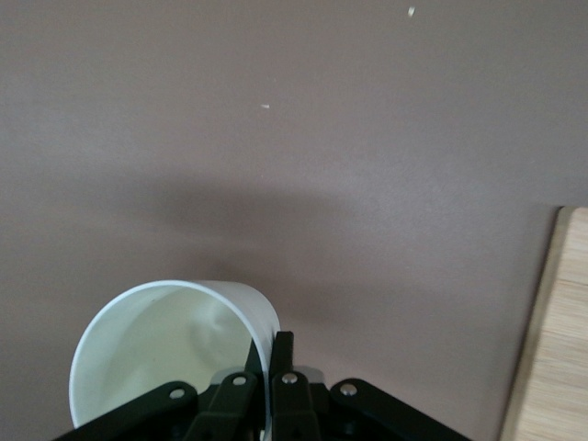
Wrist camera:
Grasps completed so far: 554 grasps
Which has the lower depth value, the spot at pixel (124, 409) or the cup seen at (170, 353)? spot at pixel (124, 409)
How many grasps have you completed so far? I have completed 554 grasps so far.
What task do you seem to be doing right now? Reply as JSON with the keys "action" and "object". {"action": "gripping by the rim", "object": "white cup"}
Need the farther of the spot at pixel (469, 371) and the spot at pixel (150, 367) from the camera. spot at pixel (469, 371)
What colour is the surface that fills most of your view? Greyish brown
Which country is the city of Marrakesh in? Marrakesh is in Morocco.
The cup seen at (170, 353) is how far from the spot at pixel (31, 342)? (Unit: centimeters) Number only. 18.8
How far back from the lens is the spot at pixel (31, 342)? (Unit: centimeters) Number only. 29.6
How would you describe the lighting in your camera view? The lighting is rather dim and soft, with blurry shadows on the surface.
